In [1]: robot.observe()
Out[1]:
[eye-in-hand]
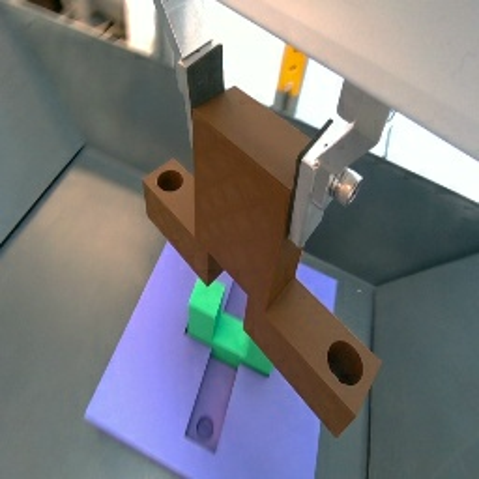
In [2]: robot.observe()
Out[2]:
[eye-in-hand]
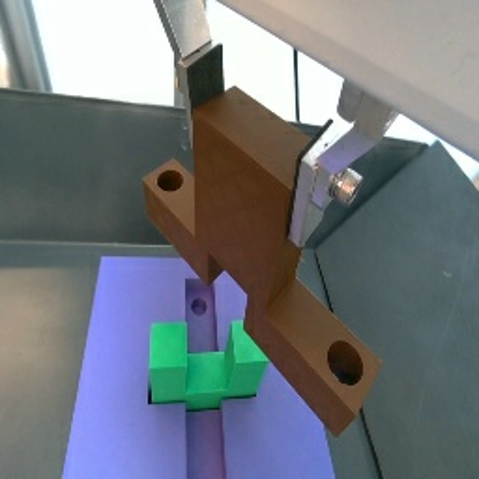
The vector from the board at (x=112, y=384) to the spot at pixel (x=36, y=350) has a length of 0.123 meters.
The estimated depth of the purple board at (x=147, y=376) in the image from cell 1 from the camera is 0.311 meters.
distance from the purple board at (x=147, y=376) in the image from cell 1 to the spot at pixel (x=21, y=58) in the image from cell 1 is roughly 0.437 meters
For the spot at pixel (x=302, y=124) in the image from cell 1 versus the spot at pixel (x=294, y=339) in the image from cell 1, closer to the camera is the spot at pixel (x=294, y=339) in the image from cell 1.
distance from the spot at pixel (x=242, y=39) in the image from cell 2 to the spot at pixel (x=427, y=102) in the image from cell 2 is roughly 0.365 meters
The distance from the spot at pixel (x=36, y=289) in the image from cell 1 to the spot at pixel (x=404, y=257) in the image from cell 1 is 0.526 meters.
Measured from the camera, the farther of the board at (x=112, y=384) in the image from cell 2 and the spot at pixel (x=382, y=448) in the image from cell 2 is the spot at pixel (x=382, y=448) in the image from cell 2.
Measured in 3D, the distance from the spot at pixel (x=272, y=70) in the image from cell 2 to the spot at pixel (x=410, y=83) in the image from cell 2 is 0.375 meters.
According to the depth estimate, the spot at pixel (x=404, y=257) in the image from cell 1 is 0.433 meters from the camera.
